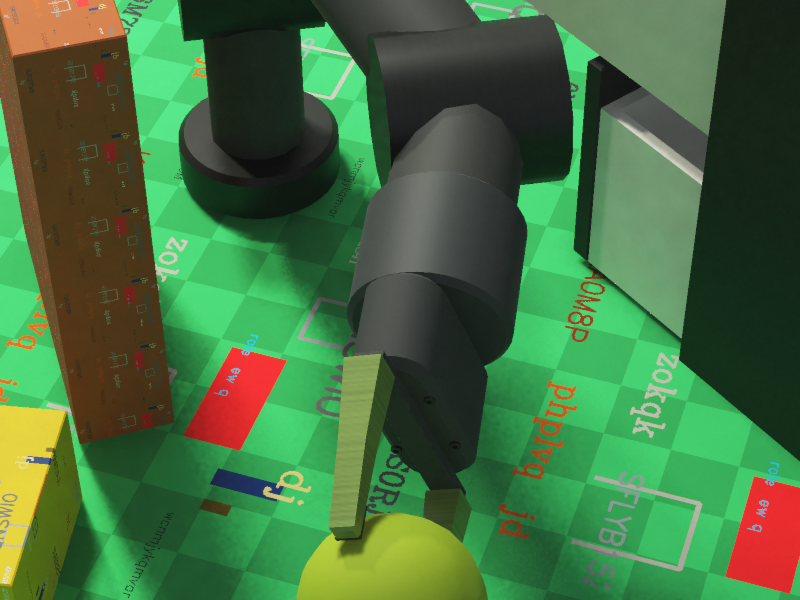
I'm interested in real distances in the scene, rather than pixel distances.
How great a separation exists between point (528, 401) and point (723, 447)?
4.58 inches

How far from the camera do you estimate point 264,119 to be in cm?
128.5

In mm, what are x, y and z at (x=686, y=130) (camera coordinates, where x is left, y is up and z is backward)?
(-175, 104, -1251)

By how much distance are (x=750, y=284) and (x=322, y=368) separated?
26.2 centimetres

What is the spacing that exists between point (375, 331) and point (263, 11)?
1.361 feet

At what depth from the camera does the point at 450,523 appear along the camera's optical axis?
2.907 ft

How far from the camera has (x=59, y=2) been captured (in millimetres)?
1014

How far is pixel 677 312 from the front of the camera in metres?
1.225

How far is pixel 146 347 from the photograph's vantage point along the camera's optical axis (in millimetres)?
1145

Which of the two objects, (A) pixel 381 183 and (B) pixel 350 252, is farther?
(B) pixel 350 252

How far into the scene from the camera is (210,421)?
3.922ft

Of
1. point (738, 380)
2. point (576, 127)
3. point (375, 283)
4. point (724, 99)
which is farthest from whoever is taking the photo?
point (576, 127)

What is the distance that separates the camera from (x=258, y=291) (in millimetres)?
1272

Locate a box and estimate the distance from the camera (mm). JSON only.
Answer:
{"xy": [86, 208], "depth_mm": 1062}

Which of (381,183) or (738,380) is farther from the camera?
(738,380)

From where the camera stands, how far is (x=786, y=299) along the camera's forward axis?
1.113m

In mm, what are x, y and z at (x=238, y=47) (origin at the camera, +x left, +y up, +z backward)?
(98, 153, -1245)

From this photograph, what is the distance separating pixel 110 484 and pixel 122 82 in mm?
260
